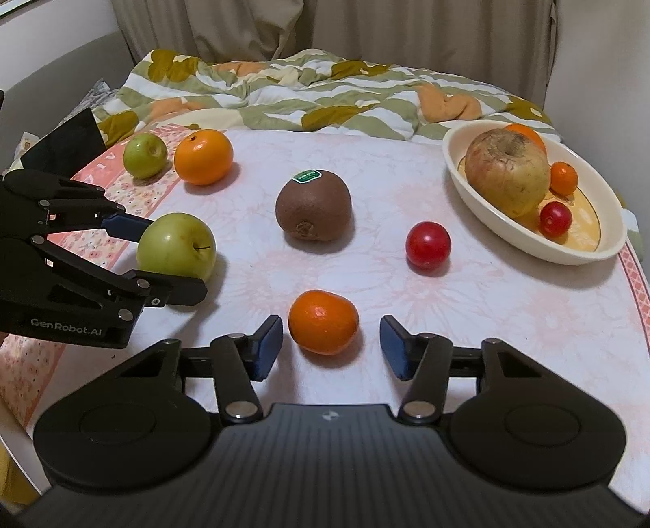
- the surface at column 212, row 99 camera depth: 0.843 meters
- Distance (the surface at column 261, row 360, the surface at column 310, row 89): 0.982 meters
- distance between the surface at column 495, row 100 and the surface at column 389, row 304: 0.963 meters
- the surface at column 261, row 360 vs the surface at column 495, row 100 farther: The surface at column 495, row 100
